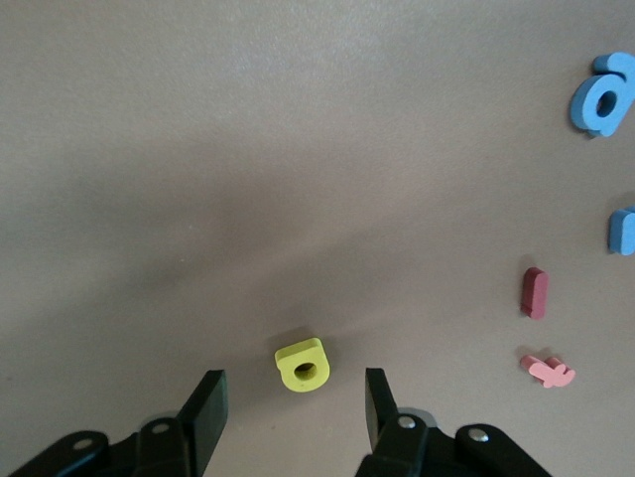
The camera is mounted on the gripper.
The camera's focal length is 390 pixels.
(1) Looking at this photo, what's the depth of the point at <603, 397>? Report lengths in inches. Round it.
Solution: 10
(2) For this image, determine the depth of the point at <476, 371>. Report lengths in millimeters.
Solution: 224
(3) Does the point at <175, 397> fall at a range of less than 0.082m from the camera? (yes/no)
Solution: No.
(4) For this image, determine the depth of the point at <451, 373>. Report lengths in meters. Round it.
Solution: 0.22
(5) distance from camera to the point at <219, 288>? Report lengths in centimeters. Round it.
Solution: 18
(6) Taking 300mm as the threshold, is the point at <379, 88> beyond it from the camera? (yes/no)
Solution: No.
